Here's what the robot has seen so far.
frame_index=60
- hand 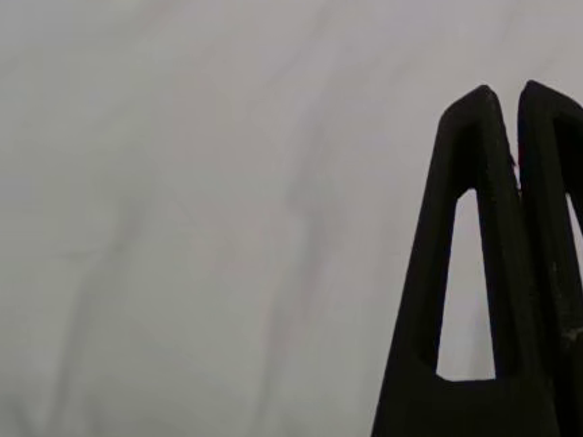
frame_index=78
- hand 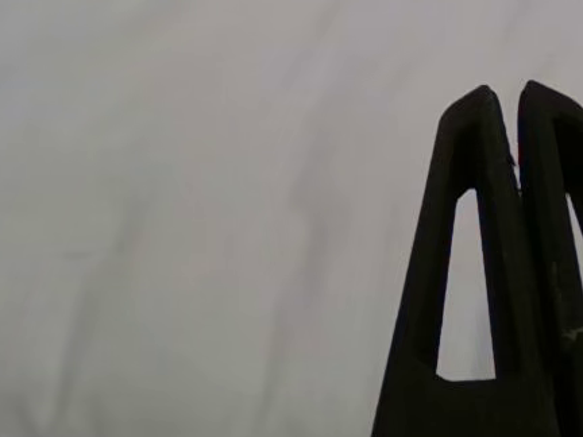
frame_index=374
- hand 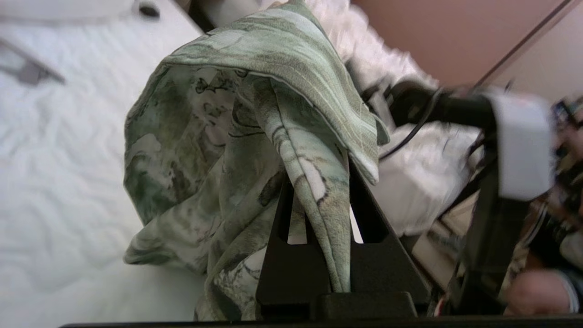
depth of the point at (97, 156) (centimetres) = 56.4
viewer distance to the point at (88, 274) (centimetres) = 43.3
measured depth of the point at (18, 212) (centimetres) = 44.3
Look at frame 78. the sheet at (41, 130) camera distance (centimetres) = 31.8
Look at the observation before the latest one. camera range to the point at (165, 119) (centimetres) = 31.2
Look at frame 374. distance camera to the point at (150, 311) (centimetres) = 43.8
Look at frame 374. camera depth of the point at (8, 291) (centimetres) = 38.2
